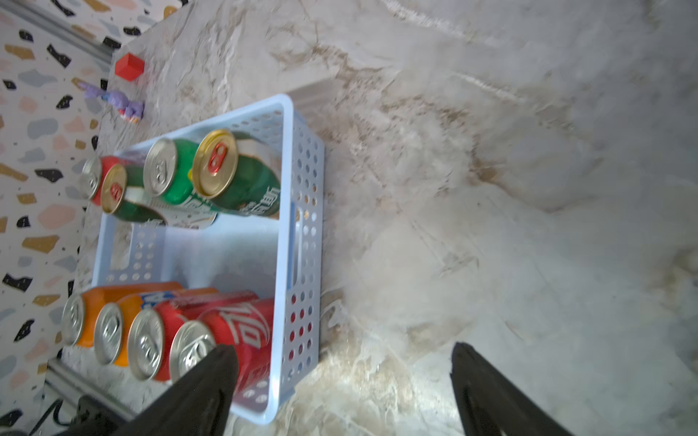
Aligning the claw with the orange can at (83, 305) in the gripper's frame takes 0.295 m to the left and 0.118 m down.
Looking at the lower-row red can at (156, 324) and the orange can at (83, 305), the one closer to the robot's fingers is the lower-row red can.
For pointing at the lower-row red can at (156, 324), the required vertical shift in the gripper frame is down.
